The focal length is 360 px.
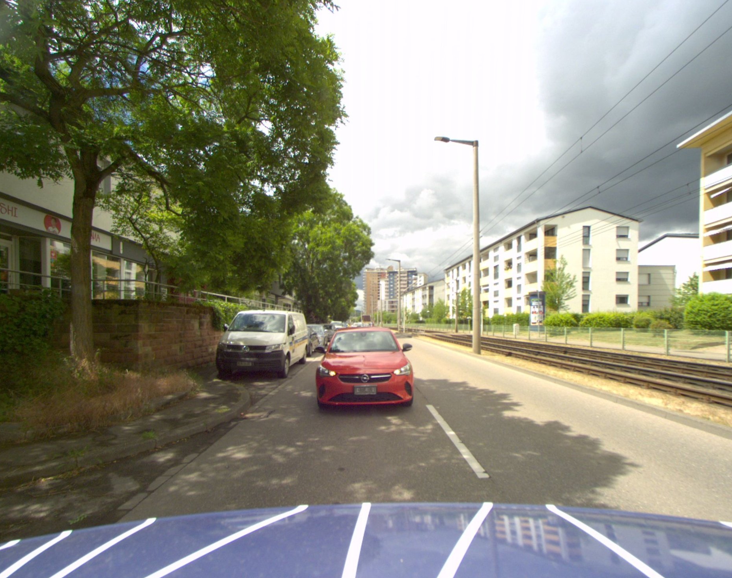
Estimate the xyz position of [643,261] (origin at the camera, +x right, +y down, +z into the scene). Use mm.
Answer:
(38260, -3587, 50106)

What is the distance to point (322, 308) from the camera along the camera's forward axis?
35.9 meters

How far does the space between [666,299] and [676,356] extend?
38455 millimetres

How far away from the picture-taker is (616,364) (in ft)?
44.3

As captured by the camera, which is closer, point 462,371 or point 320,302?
point 462,371

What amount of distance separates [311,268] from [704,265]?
32455mm

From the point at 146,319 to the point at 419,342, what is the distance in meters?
19.2

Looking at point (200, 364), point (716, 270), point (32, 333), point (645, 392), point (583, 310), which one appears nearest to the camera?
point (32, 333)

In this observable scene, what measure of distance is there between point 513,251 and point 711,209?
2450 cm

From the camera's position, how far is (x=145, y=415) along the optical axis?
5.27 meters

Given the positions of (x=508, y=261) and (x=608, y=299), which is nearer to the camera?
(x=608, y=299)

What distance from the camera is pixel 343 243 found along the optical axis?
30.9 metres

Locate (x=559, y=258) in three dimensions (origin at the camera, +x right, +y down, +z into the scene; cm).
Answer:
(2287, -348, 4315)

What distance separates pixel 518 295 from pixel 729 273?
2327 cm

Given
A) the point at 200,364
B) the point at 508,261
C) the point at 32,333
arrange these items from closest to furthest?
the point at 32,333, the point at 200,364, the point at 508,261

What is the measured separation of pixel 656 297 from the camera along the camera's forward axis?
44.3 meters

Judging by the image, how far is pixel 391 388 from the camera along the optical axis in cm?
555

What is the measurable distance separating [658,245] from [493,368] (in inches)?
1986

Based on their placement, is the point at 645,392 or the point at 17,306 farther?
the point at 645,392

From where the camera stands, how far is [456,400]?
23.8 ft

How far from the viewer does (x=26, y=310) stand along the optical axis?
6470 millimetres

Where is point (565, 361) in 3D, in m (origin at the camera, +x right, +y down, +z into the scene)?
(8.27, 3.05, 14.67)

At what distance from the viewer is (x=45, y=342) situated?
659cm
